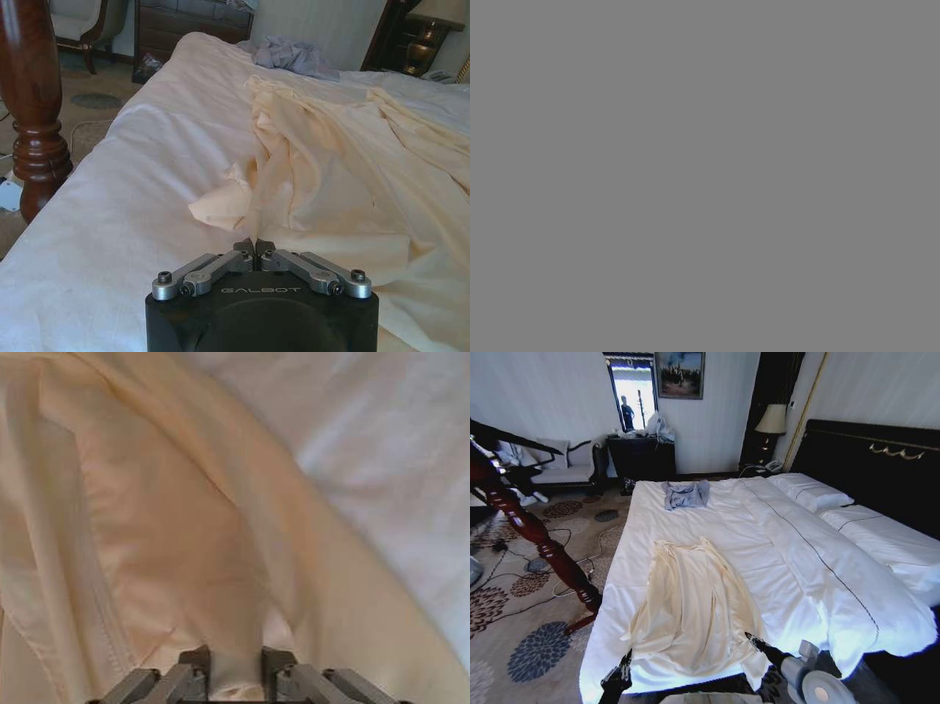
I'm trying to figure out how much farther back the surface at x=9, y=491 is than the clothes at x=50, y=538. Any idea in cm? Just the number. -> 4.8
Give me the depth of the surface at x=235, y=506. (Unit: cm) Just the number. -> 25.7
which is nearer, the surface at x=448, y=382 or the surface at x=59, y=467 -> surface at x=448, y=382
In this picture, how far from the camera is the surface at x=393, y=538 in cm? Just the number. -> 22.8
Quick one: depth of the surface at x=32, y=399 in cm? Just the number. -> 36.1
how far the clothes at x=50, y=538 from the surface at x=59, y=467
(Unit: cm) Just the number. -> 5.6
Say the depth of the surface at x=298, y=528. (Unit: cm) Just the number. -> 23.8
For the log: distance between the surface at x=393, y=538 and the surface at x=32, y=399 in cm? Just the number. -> 29.0
